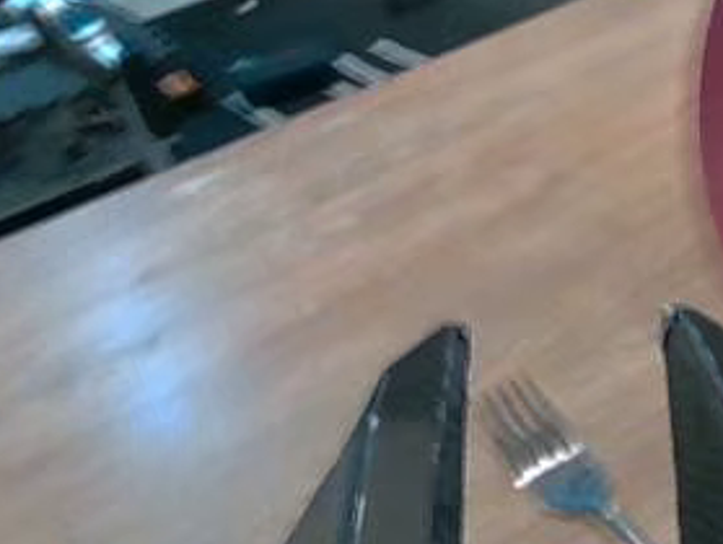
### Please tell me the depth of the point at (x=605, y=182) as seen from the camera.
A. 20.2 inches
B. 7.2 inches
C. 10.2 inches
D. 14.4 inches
A

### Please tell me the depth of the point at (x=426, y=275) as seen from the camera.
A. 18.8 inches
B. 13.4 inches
A

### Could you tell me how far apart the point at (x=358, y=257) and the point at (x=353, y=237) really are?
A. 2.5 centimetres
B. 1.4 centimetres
A

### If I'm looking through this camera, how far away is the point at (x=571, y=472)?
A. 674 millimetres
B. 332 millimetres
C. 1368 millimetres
B

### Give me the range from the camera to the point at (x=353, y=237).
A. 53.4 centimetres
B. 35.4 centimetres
A

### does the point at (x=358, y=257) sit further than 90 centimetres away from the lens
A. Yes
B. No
B

